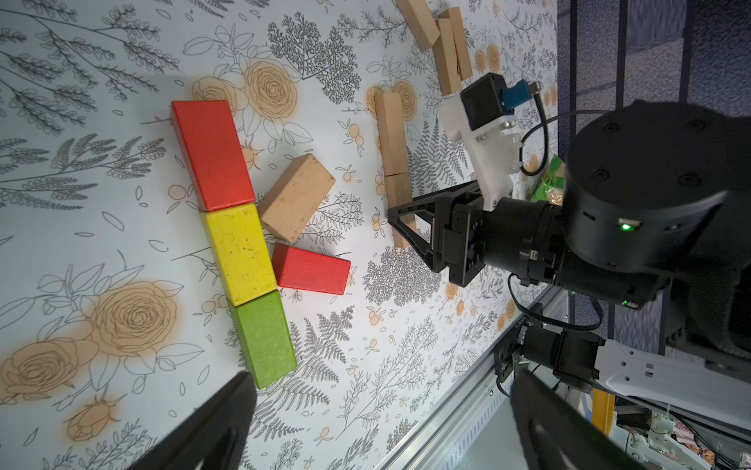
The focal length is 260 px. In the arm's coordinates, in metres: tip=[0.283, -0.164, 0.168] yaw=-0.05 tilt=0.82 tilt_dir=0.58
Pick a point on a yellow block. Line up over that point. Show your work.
Yellow block: at (240, 253)
Going straight down, the gripper lands at: (268, 307)
Gap right in the picture ≈ -0.018 m
Gap up in the picture ≈ 0.037 m
Picture right, in the arm's axes = (cos(yaw), sin(yaw)) = (cos(-0.05), sin(-0.05)) = (0.999, -0.050)
Picture up, in the arm's axes = (-sin(yaw), cos(yaw)) = (0.050, 0.999)
Move = gap right · picture right + gap up · picture up = -0.018 · (0.999, -0.050) + 0.037 · (0.050, 0.999) = (-0.016, 0.038) m
New position = tip + move = (0.283, -0.164) + (-0.016, 0.038) = (0.267, -0.126) m
Distance to move = √((-0.016)² + 0.038²) = 0.041 m
Lined up before moving (within 0.02 m)? 0.041 ≥ 0.02, so no
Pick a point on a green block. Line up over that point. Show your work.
Green block: at (266, 338)
Going straight down, the gripper lands at: (268, 307)
Gap right in the picture ≈ -0.001 m
Gap up in the picture ≈ -0.020 m
Picture right, in the arm's axes = (cos(yaw), sin(yaw)) = (cos(-0.05), sin(-0.05)) = (0.999, -0.050)
Picture up, in the arm's axes = (-sin(yaw), cos(yaw)) = (0.050, 0.999)
Move = gap right · picture right + gap up · picture up = -0.001 · (0.999, -0.050) + (-0.020) · (0.050, 0.999) = (-0.002, -0.020) m
New position = tip + move = (0.283, -0.164) + (-0.002, -0.020) = (0.281, -0.184) m
Distance to move = √((-0.002)² + (-0.020)²) = 0.02010 m
Lined up before moving (within 0.02 m)? 0.02010 ≥ 0.02, so no
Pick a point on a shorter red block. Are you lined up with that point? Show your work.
Shorter red block: at (311, 271)
Going straight down, the gripper lands at: (268, 307)
Gap right in the picture ≈ 0.032 m
Gap up in the picture ≈ 0.021 m
Picture right, in the arm's axes = (cos(yaw), sin(yaw)) = (cos(-0.05), sin(-0.05)) = (0.999, -0.050)
Picture up, in the arm's axes = (-sin(yaw), cos(yaw)) = (0.050, 0.999)
Move = gap right · picture right + gap up · picture up = 0.032 · (0.999, -0.050) + 0.021 · (0.050, 0.999) = (0.033, 0.019) m
New position = tip + move = (0.283, -0.164) + (0.033, 0.019) = (0.316, -0.145) m
Distance to move = √(0.033² + 0.019²) = 0.038 m
Lined up (within 0.02 m)? 0.038 ≥ 0.02, so no
